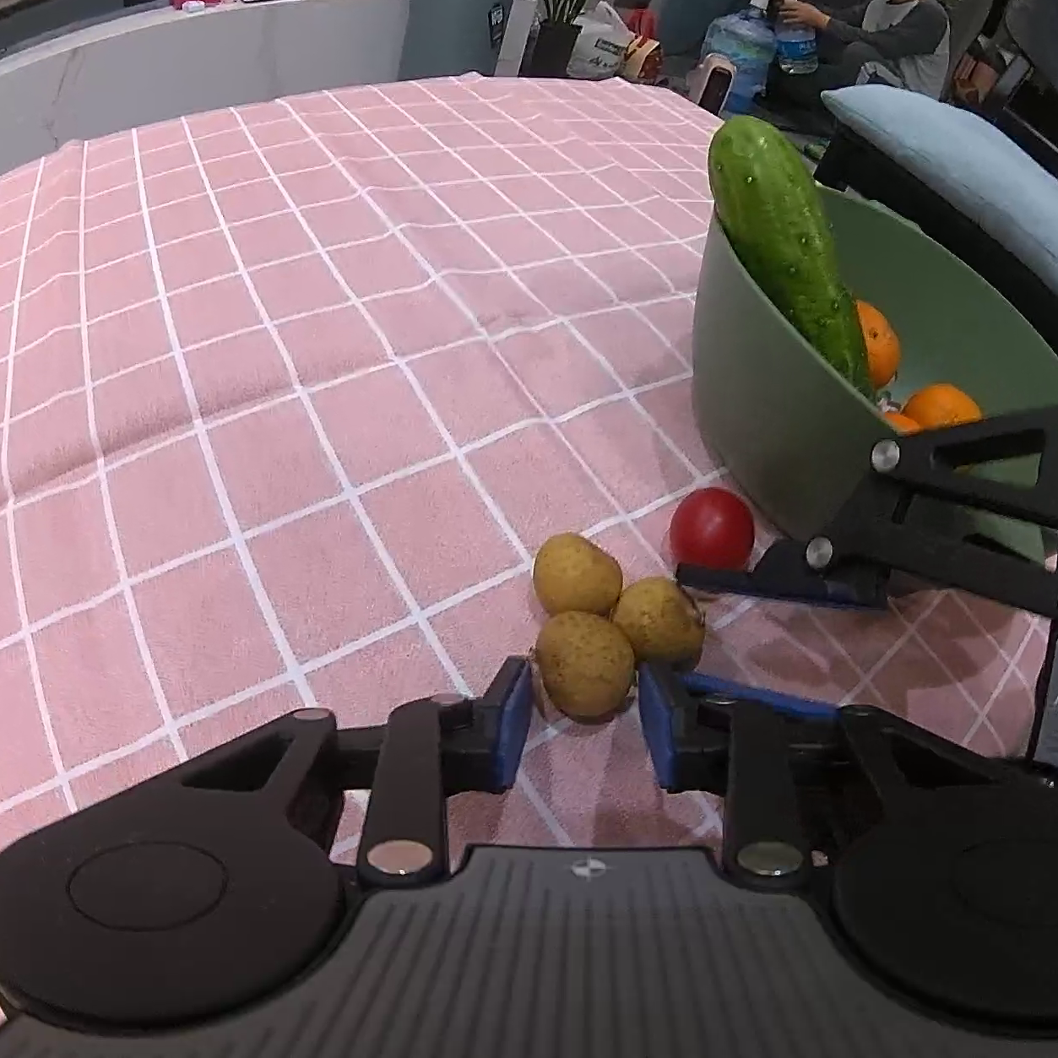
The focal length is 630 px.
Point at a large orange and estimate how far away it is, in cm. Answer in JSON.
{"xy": [881, 343], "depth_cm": 26.9}
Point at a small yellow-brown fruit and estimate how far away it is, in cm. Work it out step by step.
Location: (586, 663)
Edges: (570, 716), (595, 616)
Apparent size = √((595 - 570)² + (716 - 616)²) = 103 px
Physical size ≈ 2.8 cm
Distance = focal length × physical size / apparent size = 630 × 2.8 / 103 = 17.1 cm
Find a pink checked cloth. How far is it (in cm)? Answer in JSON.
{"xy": [263, 393], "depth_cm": 20.4}
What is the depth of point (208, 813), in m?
0.058
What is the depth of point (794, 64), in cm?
184.8
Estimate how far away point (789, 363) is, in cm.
16.7
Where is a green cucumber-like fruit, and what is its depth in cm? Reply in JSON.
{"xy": [769, 209], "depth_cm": 17.1}
